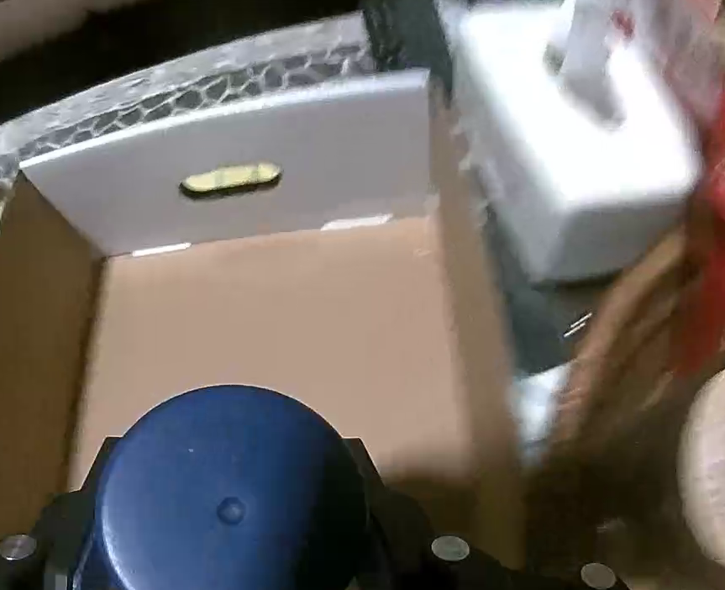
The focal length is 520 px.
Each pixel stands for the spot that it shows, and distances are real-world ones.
Euclidean distance the spot at 472,461 to the spot at 346,415: 7.4 cm
the spot at 377,576 distance from viewpoint: 8.2 cm
far object the spot at 423,323 vs the blue cap at 231,525: the spot at 423,323
